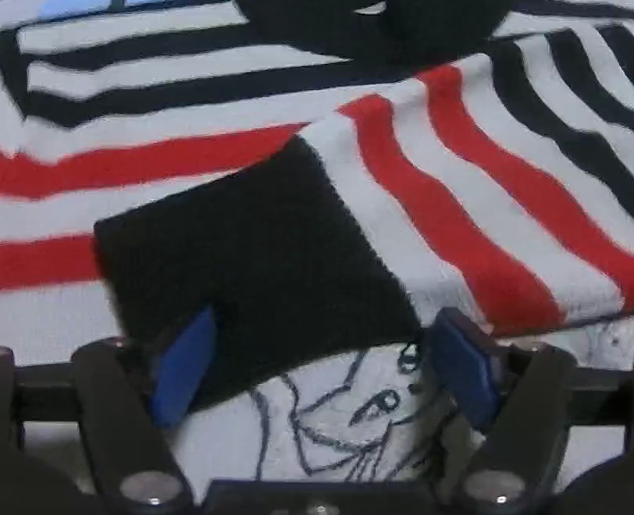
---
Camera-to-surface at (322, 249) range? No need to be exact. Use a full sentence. In this image, the depth of the surface at (322, 249) is roughly 171 millimetres.
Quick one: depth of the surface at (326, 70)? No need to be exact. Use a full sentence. Along the camera's viewing axis, the surface at (326, 70) is 240 millimetres out.
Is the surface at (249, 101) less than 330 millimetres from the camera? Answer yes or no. Yes
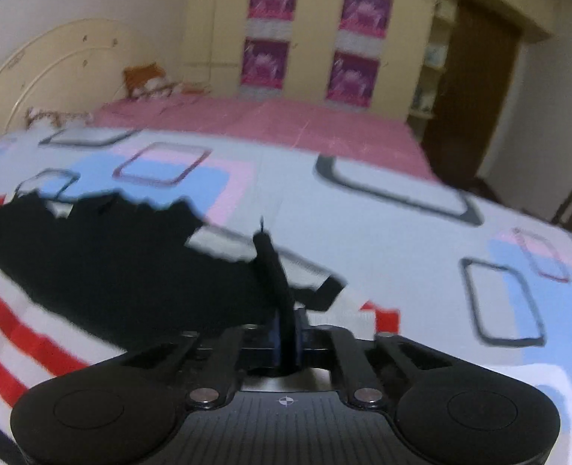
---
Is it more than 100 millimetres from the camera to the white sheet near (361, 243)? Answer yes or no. Yes
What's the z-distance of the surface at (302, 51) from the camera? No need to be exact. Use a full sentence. The distance from the camera to the surface at (302, 51) is 1937 millimetres.
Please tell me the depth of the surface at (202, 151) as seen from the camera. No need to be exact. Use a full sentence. The distance from the camera to the surface at (202, 151) is 374 millimetres.
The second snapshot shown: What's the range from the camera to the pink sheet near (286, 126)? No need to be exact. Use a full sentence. The depth of the pink sheet near (286, 126) is 1243 millimetres.
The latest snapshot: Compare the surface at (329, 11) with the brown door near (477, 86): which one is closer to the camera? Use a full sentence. Of the brown door near (477, 86) and the surface at (329, 11), the one nearer the lens is the surface at (329, 11).
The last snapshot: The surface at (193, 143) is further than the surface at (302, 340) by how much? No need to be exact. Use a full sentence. The extra depth of the surface at (193, 143) over the surface at (302, 340) is 298 millimetres.
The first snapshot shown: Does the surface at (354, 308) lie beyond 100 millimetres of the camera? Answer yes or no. Yes
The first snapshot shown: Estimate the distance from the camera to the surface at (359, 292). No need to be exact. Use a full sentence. Along the camera's viewing axis, the surface at (359, 292) is 164 millimetres out.
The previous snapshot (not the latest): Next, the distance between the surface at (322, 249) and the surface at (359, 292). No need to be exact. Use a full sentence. The real-world distance between the surface at (322, 249) and the surface at (359, 292) is approximately 17 millimetres.
